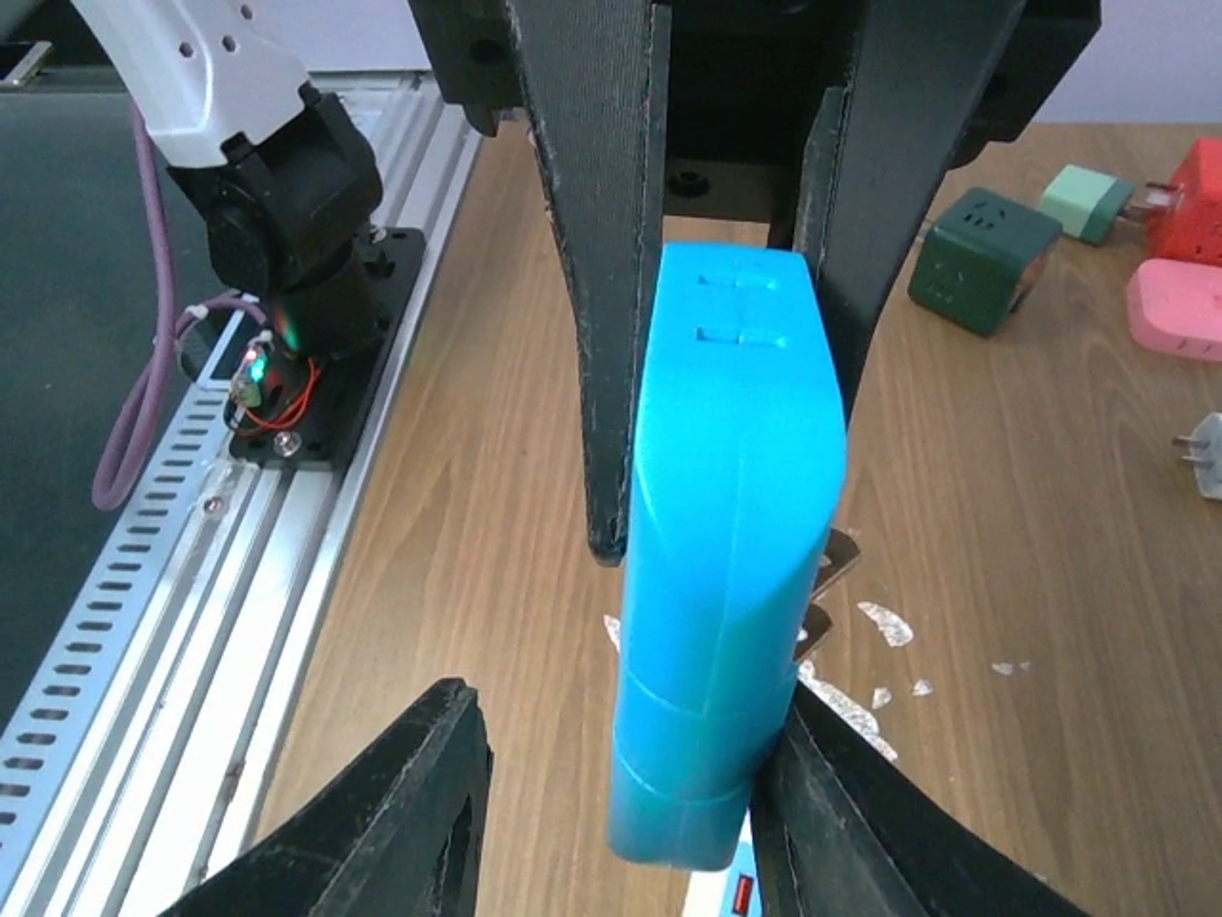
If the picture were mirrored top-to-bottom, would the blue socket block located at (739, 453) then sit nearer the bottom edge than the plug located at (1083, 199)? -> No.
Is the plug lost if only the right half of the frame is kept? -> No.
In 'the blue socket block located at (739, 453) is ___ the camera than the plug', which phrase, farther from or closer to, would make the sentence wrong? -> Farther from.
If a hook dragged the plug horizontally until it lined up with the picture's centre, would it move right or left? -> Left.
Suppose the picture is reflected across a vertical line. Would the dark green cube located at (986, 249) then sit to the right or left of the blue socket block located at (739, 453)? -> Left.
If the rule is 'grab the plug unless it is farther from the camera than the blue socket block located at (739, 453)', should the plug be grabbed? -> No.
